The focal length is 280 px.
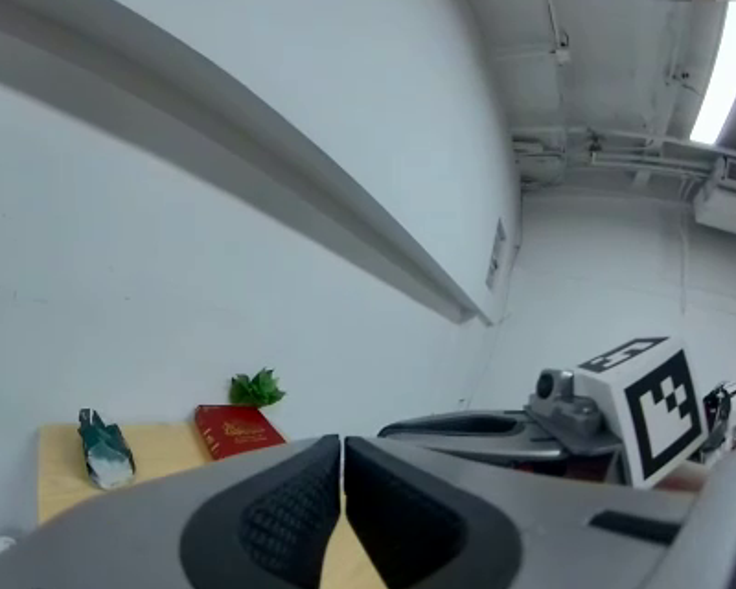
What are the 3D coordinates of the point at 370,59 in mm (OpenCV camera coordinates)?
(21, -691, 681)

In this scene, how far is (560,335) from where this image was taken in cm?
240.5

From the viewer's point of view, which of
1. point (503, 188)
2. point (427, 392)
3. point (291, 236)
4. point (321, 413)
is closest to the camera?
point (291, 236)

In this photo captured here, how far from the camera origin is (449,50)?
109.2 centimetres

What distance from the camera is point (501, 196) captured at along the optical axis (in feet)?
7.072

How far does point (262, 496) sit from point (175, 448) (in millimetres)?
650

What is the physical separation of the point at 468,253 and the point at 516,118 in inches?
62.79

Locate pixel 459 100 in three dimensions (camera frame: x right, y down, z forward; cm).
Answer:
(47.5, -98.0, 122.7)

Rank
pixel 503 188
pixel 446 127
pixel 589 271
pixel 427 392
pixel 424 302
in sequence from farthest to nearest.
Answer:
1. pixel 589 271
2. pixel 503 188
3. pixel 427 392
4. pixel 424 302
5. pixel 446 127

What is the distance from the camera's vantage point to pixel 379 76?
2.389 feet

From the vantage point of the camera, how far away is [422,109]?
0.955 meters

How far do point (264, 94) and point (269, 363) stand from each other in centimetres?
71.3

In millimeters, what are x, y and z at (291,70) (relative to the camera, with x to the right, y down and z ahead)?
(-155, -487, 494)

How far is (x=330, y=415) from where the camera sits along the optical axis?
1.110 m

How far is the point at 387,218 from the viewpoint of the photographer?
0.926 metres

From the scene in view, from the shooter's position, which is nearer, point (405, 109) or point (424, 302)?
point (405, 109)

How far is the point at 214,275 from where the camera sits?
618mm

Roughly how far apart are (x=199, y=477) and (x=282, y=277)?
75.8 centimetres

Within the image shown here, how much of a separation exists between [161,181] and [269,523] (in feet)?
2.151

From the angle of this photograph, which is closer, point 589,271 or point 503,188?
point 503,188

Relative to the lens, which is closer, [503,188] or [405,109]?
[405,109]

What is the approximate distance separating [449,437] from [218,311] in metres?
0.653

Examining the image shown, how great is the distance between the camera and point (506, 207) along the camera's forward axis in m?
2.371
